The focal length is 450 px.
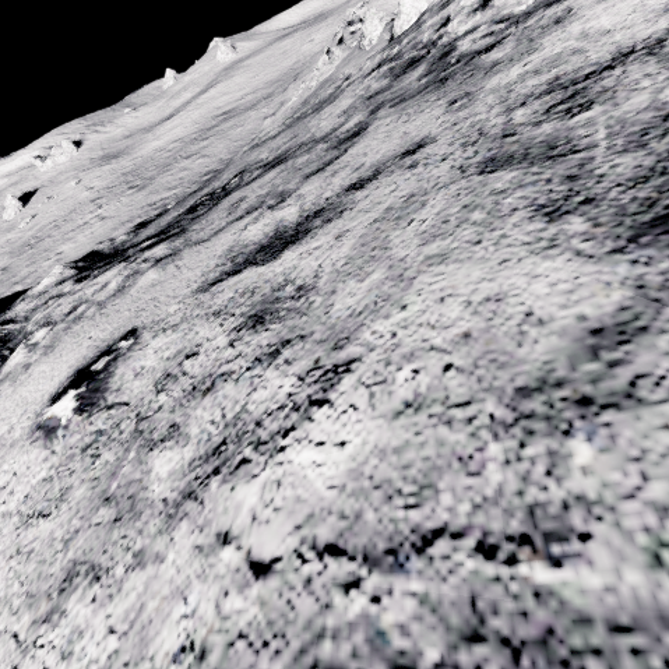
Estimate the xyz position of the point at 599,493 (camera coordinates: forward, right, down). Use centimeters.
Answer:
(105, 57, 34)

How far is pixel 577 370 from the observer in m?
1.24

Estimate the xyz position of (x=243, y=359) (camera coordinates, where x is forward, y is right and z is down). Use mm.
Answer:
(2204, -454, 115)

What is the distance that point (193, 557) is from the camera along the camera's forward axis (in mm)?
1583

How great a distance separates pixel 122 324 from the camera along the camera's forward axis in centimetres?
354

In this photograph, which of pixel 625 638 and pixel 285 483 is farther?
pixel 285 483

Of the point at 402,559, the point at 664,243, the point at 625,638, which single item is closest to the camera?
the point at 625,638

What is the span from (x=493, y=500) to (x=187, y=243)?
13.3 ft

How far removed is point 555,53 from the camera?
2.95 meters

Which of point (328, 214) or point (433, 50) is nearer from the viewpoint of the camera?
point (328, 214)

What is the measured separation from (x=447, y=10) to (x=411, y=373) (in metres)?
6.02

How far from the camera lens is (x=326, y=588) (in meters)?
1.27

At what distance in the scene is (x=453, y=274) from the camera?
1773mm

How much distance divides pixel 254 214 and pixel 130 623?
10.4 feet

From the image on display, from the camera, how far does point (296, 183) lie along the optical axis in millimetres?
4028

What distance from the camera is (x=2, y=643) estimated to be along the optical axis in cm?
192

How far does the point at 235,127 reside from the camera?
39.8m

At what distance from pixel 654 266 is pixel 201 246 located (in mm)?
3571

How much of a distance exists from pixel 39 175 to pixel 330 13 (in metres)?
48.0

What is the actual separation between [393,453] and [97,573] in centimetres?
136

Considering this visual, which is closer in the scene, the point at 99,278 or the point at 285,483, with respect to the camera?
the point at 285,483

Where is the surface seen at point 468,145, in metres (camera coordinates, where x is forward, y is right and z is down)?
(2.58, 0.78, -1.12)

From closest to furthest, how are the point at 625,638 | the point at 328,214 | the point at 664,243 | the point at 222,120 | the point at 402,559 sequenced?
the point at 625,638 → the point at 402,559 → the point at 664,243 → the point at 328,214 → the point at 222,120
